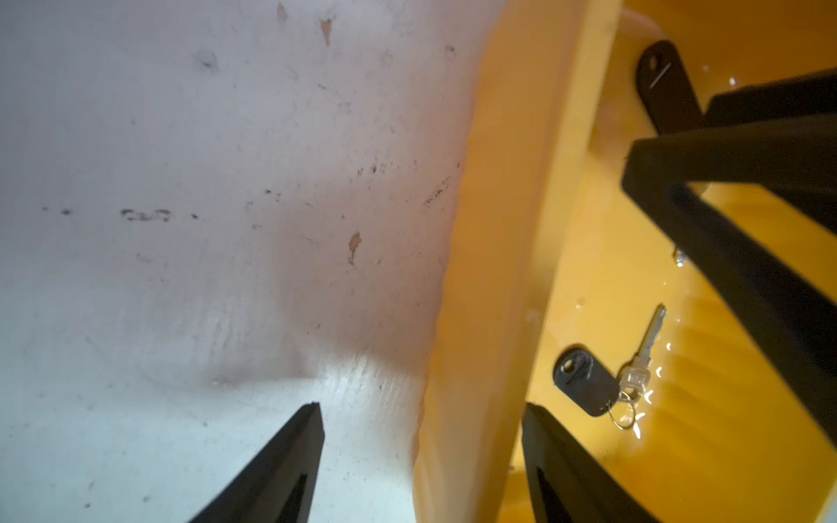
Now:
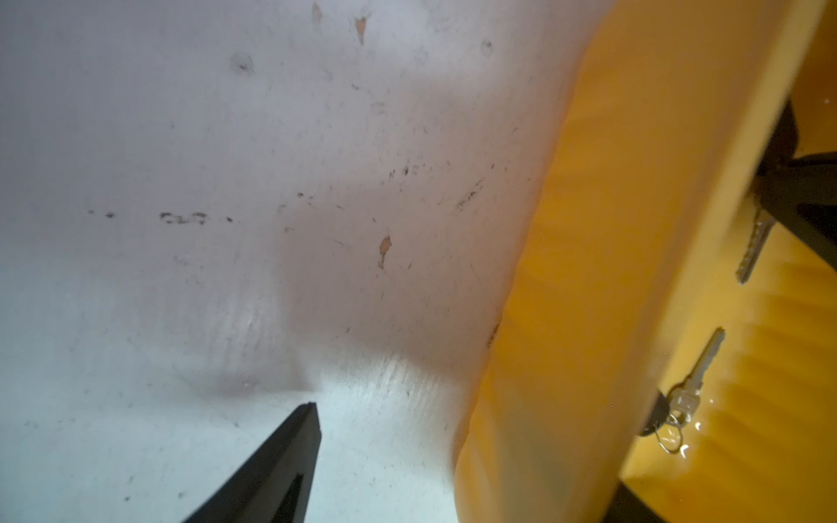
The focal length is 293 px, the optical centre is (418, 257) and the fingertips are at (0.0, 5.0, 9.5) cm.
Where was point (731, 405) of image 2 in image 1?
[680, 377]
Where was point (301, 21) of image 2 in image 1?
[265, 21]
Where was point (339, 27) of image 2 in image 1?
[305, 27]
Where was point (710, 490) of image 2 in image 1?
[668, 461]
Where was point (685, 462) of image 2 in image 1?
[640, 437]
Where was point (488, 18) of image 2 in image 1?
[450, 24]
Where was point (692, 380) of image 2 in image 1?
[640, 357]
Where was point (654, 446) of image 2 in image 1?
[609, 425]
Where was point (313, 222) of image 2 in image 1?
[281, 219]
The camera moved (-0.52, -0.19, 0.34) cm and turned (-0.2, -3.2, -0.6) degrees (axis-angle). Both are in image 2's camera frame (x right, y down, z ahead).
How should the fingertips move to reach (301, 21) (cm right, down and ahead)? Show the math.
Same point in image 1: (265, 21)
Lens distortion: small
Corrected for the turn = (265, 21) rotated by (0.2, 3.2, 0.6) degrees = (287, 24)
Shift in x = 287 - 301 = -14 px
Pixels from centre = 287 - 418 = -131 px
Depth = (focal length * move right - pixels from centre * move ahead) / shift = (293 * (-0.52) - (-131) * 0.34) / (-14) = (-152.36 - (-44.54)) / (-14) = -107.82 / (-14) = 7.7 cm
Right of the camera ~ -3.1 cm
Down from the camera ~ -5.8 cm
From the fingertips = (right, down, depth) - fingertips = (-3.1, -5.8, 7.7) - (0.0, 5.0, 9.5) = (-3.1, -10.8, -1.8) cm
Between the fingers? no
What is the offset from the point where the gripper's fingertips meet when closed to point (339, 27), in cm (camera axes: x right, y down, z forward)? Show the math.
Same point in image 1: (305, 27)
Lens distortion: small
Corrected for the turn = (305, 27) rotated by (0.2, 3.2, 0.6) degrees = (325, 29)
Shift in x = 325 - 339 = -14 px
Pixels from centre = 325 - 418 = -93 px
Depth = (focal length * move right - pixels from centre * move ahead) / shift = (293 * (-0.52) - (-93) * 0.34) / (-14) = (-152.36 - (-31.62)) / (-14) = -120.74 / (-14) = 8.6 cm
Right of the camera ~ -2.3 cm
Down from the camera ~ -6.3 cm
From the fingertips = (right, down, depth) - fingertips = (-2.3, -6.3, 8.6) - (0.0, 5.0, 9.5) = (-2.3, -11.3, -0.9) cm
Between the fingers? no
